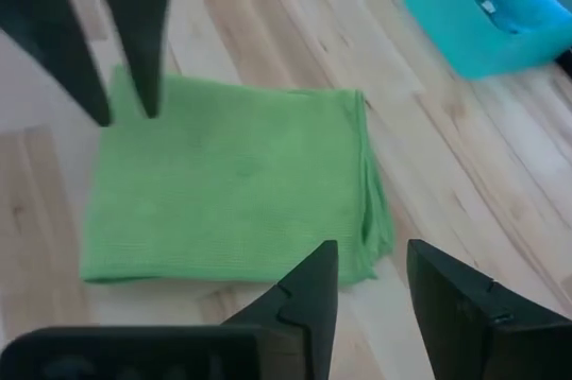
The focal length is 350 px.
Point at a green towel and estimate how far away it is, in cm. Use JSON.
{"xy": [237, 180], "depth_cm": 24.6}
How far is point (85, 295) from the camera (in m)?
0.19
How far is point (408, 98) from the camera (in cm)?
34.0
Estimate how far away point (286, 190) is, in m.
0.25
